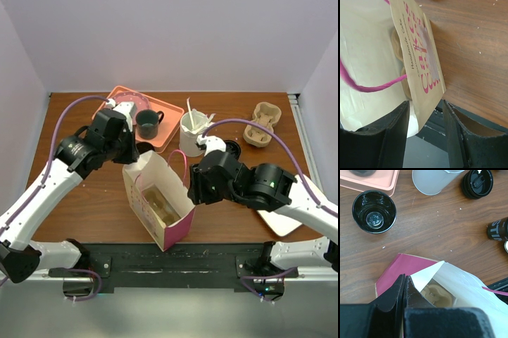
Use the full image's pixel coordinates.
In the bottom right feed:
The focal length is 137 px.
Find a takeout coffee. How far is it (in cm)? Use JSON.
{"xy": [503, 227], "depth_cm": 39.4}
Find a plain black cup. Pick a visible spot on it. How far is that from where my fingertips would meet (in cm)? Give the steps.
Where the fingertips would meet: pixel (405, 277), depth: about 14.8 cm
Plain black cup: pixel (373, 211), depth: about 36.2 cm
Forward = object depth - fingertip depth = 36.2 - 14.8 = 21.4 cm
Right of the fingertips: about -9.6 cm
Down from the fingertips: about -14.1 cm
Total distance = sqrt(forward^2 + right^2 + down^2) = sqrt(21.4^2 + (-9.6)^2 + (-14.1)^2) = 27.4 cm
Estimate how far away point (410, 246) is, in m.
0.406
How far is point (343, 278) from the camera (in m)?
0.363
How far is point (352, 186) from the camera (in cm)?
35.0
